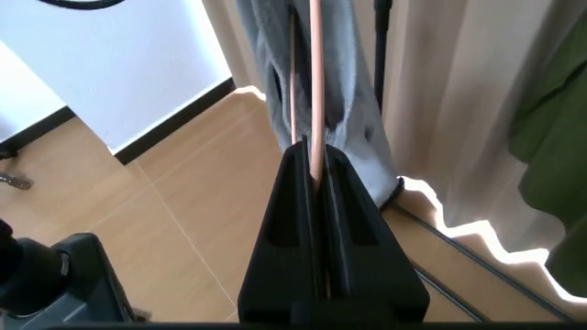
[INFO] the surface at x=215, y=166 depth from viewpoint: 1.574 m.
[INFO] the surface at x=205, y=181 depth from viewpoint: 1.525 m.
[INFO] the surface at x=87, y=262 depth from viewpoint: 0.452 m.
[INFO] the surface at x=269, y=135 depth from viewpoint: 1.625 m.
